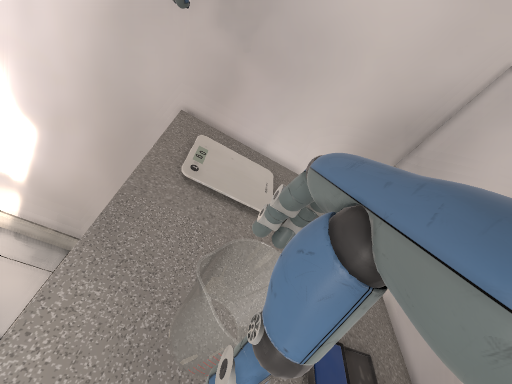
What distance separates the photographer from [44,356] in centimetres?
24.7

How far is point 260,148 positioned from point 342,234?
66.5 centimetres

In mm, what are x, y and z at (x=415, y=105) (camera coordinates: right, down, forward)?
(412, -223, 646)

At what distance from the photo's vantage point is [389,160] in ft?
2.47

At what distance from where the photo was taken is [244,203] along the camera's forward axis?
1.761 feet

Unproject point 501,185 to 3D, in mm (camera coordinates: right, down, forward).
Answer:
(478, -13, 486)

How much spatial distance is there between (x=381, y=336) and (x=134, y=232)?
0.52 m

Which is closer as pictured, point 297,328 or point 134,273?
point 297,328

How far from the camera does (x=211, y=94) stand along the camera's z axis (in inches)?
26.12

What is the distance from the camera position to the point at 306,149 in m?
0.75

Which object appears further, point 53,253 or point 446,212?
point 53,253

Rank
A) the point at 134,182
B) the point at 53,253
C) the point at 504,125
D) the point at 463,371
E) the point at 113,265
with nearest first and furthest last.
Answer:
the point at 463,371
the point at 113,265
the point at 134,182
the point at 504,125
the point at 53,253

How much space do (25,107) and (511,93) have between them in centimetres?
123.9

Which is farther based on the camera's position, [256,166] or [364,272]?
[256,166]

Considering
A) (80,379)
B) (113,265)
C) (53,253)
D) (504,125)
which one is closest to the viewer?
(80,379)

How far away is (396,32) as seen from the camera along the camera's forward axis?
55.0 cm

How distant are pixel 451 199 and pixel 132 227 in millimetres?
398

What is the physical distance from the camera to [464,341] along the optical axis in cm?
6.6

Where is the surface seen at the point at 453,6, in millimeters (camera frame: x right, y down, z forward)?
(407, -382, 516)

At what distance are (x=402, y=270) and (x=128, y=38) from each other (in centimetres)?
73.2

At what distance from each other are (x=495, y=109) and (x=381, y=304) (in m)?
0.51

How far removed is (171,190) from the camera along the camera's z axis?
0.47 m

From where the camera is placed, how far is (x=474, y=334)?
0.06 meters
